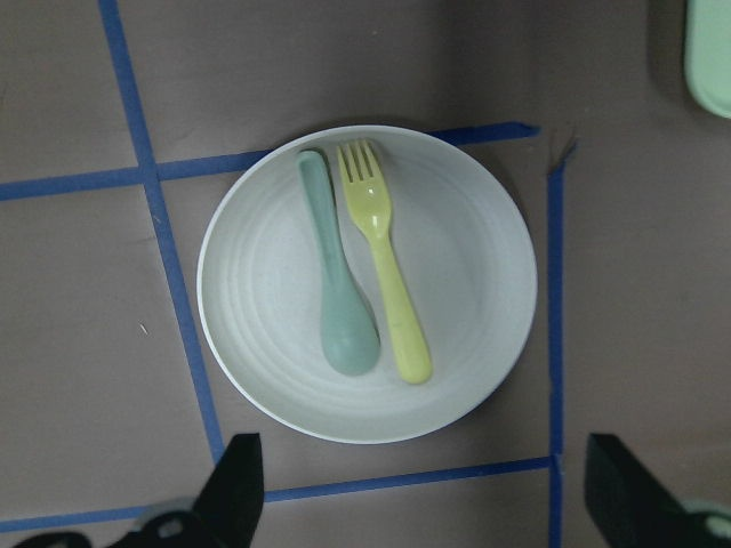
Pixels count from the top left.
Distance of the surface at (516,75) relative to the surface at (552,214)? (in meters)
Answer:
The distance is about 0.087 meters.
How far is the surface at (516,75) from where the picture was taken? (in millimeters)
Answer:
Its depth is about 309 millimeters.
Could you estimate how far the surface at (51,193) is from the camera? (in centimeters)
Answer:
The camera is 31.8 centimeters from the surface at (51,193).
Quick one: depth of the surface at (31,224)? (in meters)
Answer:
That's 0.324 meters.
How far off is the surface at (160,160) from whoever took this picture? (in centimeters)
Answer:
31.6 centimeters from the camera.
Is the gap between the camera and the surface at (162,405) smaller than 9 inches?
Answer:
No.
